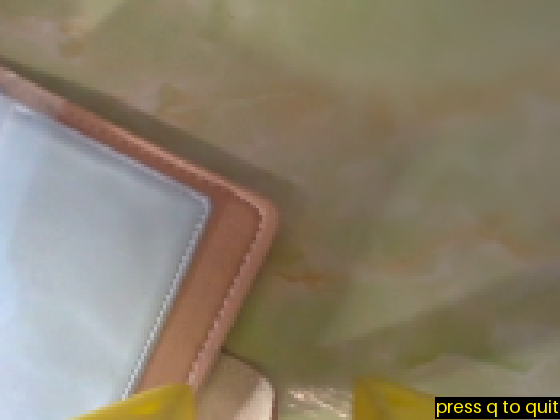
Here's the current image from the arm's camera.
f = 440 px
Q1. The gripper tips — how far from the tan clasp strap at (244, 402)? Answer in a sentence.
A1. The distance separating the tan clasp strap at (244, 402) from the fingertips is 22 mm.

